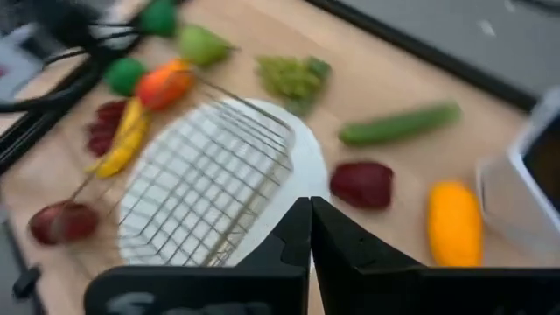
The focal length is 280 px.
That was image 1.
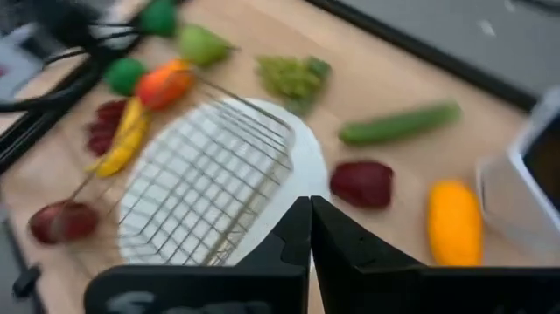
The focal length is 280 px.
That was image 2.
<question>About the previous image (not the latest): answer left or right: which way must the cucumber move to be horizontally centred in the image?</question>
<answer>left</answer>
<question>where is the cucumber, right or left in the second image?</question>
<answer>right</answer>
